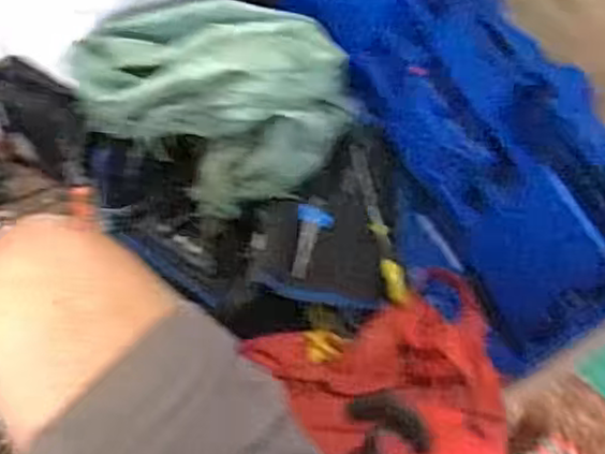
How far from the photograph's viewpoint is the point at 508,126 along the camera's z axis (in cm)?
65.5

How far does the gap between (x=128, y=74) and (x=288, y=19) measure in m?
0.161

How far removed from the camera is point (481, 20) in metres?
0.658

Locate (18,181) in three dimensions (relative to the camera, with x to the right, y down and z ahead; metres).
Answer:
(-0.381, -0.060, 0.990)

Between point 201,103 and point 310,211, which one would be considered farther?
point 310,211

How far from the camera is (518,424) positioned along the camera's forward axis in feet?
3.082

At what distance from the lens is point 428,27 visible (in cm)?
70.8

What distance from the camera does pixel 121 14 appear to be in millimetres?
739

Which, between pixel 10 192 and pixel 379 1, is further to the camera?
pixel 10 192

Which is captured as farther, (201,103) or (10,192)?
(10,192)

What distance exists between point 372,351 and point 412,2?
334mm

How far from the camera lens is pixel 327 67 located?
0.691 metres

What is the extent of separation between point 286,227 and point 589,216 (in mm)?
289

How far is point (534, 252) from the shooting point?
0.658 m

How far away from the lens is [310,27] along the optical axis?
2.315 ft

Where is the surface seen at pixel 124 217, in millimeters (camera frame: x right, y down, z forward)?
(-184, -10, 772)

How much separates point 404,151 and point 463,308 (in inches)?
6.38

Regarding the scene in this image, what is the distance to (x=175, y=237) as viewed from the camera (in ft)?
2.740

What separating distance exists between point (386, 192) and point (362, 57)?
0.140 m

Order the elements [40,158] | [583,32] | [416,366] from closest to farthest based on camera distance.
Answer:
[583,32], [416,366], [40,158]

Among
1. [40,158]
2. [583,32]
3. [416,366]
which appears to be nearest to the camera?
[583,32]

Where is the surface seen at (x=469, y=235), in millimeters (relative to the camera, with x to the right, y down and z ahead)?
(153, 8, 711)

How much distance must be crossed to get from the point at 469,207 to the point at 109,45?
0.366 metres
